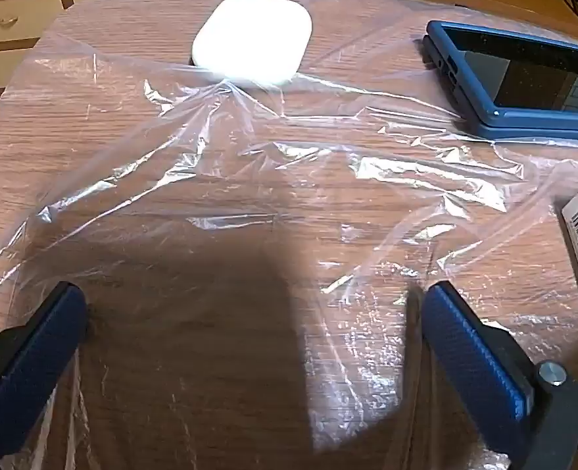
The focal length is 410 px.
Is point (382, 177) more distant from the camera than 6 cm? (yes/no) yes
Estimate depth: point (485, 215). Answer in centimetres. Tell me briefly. Along the camera's viewing axis, point (485, 215) is 13.4 cm out.
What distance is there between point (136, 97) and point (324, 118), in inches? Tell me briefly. In the real scene, point (136, 97) and point (324, 118) are separated by 2.9 in, point to point.
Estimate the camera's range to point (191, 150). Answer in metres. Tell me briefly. Along the camera's viewing axis, point (191, 150) is 0.136 m out.
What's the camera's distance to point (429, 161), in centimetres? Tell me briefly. Point (429, 161) is at a depth of 14.2 cm.
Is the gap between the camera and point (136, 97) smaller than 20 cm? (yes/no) yes
